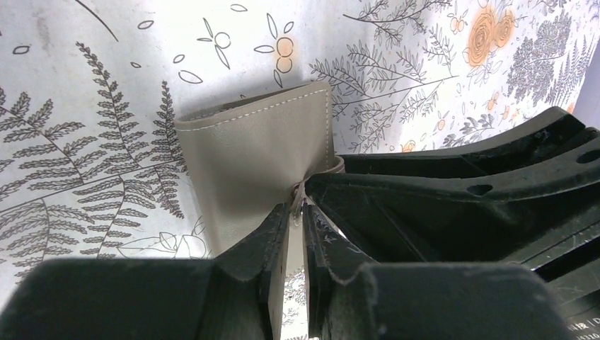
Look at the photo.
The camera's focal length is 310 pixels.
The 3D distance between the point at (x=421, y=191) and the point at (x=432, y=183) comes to 6 mm.
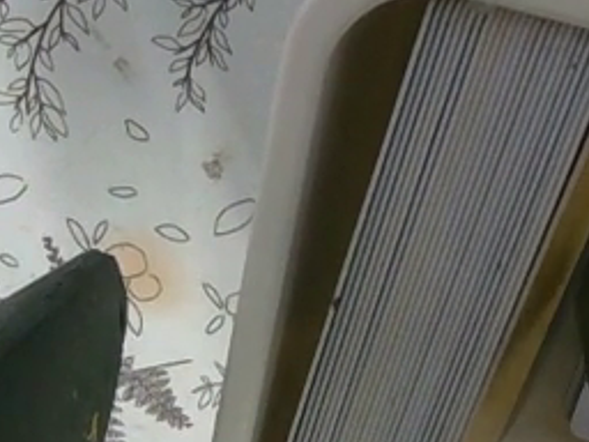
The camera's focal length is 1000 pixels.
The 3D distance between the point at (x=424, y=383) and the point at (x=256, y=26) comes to 73 mm.
